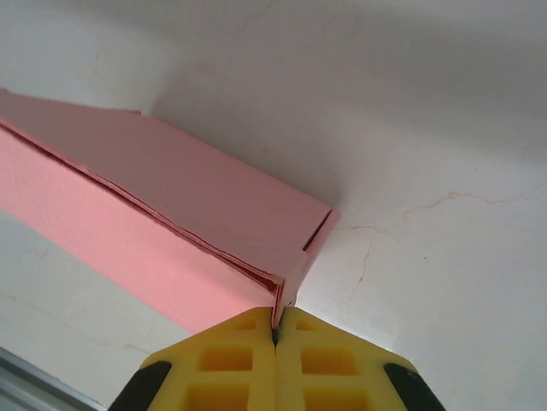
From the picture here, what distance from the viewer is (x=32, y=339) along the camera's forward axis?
0.303m

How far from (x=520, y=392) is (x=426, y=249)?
0.102 m

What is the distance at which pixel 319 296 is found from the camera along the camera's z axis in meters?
0.228

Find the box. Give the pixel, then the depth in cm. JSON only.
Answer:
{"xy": [171, 214], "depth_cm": 11.3}

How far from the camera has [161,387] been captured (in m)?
0.056

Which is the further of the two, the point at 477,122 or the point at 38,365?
the point at 38,365

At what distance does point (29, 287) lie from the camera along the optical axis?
0.297 metres

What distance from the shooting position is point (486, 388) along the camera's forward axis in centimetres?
20.6

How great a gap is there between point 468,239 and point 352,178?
0.255 feet

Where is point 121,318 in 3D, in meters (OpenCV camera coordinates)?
(-0.123, 0.093, 0.274)

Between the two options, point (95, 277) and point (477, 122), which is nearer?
point (477, 122)

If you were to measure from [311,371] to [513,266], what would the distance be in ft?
0.596

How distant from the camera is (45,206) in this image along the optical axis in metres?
0.141

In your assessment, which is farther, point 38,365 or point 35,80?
point 38,365

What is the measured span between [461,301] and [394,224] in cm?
6.2

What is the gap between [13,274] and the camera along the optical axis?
11.80 inches

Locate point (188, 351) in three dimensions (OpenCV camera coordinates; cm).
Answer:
(-1.7, 2.9, 6.8)

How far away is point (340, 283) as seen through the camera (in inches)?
8.78
